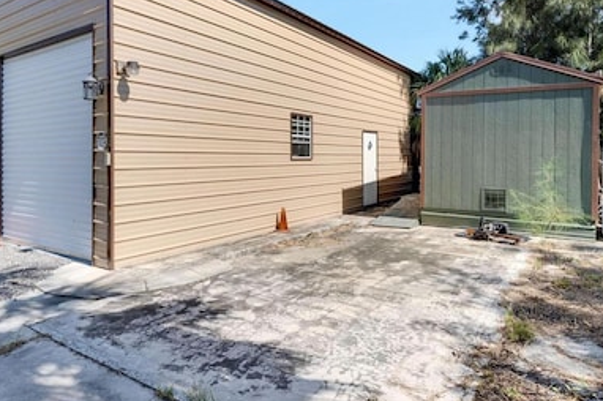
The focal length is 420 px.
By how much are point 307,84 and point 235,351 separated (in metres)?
6.48

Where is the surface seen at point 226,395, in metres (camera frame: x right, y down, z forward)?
(-0.43, 1.09, 2.48)

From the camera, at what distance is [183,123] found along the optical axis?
5881 mm

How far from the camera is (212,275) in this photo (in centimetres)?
502

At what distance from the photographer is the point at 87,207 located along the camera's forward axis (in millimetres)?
5419

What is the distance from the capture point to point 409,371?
274 cm

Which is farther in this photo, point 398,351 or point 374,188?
point 374,188

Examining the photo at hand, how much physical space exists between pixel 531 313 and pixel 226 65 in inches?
208

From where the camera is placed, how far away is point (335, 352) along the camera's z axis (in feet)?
9.89

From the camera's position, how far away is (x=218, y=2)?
20.6 feet

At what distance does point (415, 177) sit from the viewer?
1352 centimetres

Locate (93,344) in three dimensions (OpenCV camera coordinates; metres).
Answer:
(-1.55, 1.06, 3.20)

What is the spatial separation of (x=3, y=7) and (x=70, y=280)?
486cm

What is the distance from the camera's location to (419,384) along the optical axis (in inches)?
102

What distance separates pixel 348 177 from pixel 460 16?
6.82 m

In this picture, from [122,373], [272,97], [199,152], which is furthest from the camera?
[272,97]

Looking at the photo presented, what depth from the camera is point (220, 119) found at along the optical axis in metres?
6.50

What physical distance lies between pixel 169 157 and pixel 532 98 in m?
5.98

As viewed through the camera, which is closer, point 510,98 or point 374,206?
point 510,98

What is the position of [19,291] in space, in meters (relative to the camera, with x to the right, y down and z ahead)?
(-2.99, 0.94, 4.50)

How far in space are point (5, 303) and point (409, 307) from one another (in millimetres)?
3857

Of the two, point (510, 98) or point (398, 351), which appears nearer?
point (398, 351)

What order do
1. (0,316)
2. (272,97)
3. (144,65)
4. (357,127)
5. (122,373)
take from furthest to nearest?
1. (357,127)
2. (272,97)
3. (144,65)
4. (0,316)
5. (122,373)
